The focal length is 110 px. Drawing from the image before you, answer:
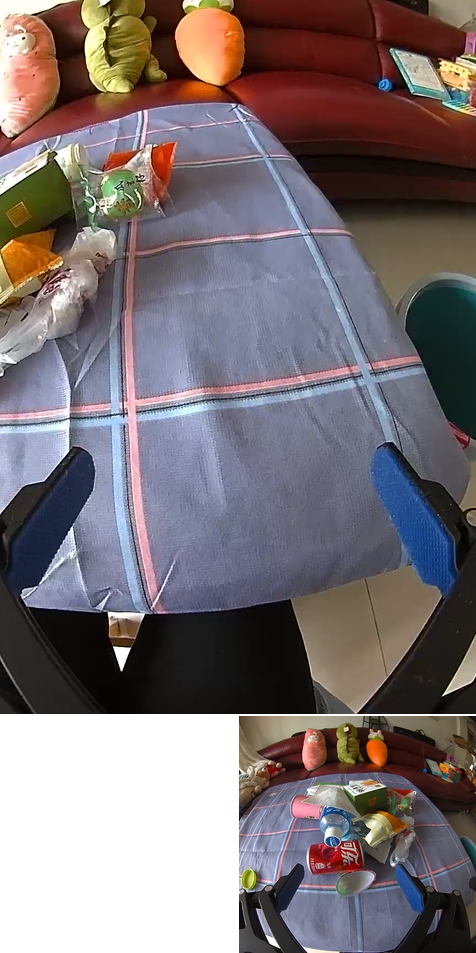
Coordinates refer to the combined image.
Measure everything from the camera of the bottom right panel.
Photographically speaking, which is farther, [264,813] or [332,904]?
[264,813]

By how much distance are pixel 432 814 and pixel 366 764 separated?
886mm

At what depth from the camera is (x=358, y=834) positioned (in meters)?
0.234

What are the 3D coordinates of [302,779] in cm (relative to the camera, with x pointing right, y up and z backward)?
(-42.1, 43.1, -72.0)

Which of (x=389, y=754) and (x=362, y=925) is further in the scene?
(x=389, y=754)

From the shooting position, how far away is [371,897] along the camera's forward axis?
0.178 m

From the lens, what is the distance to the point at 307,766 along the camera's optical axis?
2.873 feet

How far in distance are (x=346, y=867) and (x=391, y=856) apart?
0.087 metres

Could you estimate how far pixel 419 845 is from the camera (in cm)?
25.8

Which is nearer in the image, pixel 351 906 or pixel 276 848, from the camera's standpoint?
pixel 351 906

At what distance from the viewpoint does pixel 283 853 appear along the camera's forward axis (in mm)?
227

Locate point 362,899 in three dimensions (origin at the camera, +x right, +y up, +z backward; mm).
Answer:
(11, -114, -175)

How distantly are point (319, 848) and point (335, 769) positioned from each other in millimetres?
862

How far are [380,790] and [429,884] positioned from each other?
253mm

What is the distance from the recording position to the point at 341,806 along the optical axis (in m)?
0.224

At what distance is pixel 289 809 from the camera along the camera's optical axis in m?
0.346

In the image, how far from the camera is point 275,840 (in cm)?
25.2
